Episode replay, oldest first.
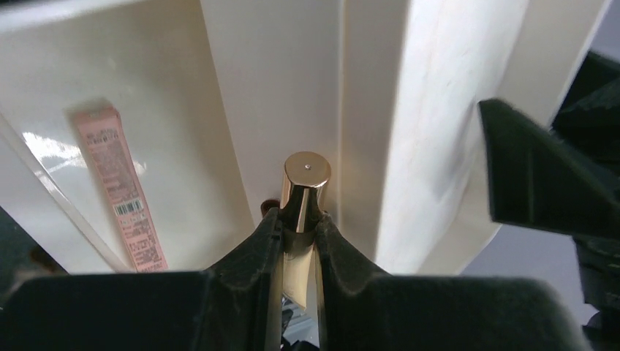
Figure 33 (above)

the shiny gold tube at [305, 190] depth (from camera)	110 millimetres
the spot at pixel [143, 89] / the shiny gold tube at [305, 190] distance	141 millimetres
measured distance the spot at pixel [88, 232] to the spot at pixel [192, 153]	84 millimetres
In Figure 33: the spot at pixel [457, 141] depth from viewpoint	200 millimetres
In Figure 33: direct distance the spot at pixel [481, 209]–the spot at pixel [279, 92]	265 millimetres
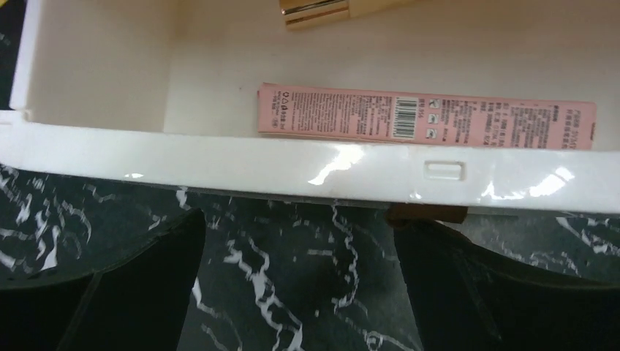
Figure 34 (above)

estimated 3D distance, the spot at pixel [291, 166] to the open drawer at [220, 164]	20 millimetres
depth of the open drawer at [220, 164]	87 millimetres
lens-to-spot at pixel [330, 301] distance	217 millimetres
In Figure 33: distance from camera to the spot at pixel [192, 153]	237 millimetres
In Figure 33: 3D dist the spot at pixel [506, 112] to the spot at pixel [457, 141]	32 millimetres
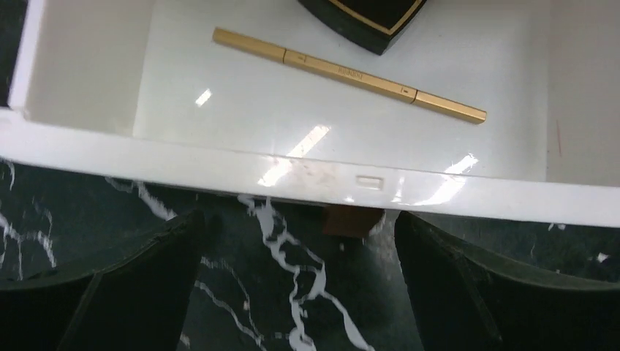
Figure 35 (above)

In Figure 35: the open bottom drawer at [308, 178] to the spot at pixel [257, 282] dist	98 millimetres
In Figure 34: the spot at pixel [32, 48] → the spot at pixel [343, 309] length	214 millimetres
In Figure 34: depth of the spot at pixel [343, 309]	215 millimetres
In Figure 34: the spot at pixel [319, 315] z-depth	216 millimetres
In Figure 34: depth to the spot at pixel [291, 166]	84 millimetres
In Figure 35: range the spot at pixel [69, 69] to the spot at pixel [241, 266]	121 millimetres
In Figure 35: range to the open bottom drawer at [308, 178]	99 millimetres
